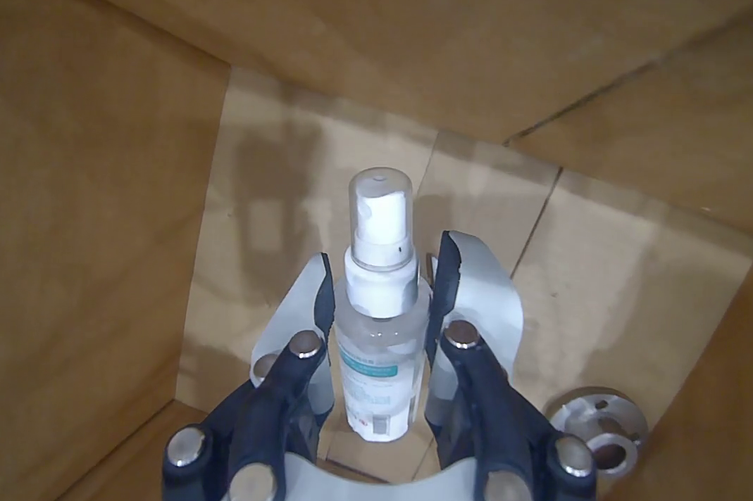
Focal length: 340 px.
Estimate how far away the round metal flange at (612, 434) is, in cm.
18.8
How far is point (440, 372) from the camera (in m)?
0.086
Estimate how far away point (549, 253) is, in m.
0.173
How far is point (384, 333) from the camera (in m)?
0.112
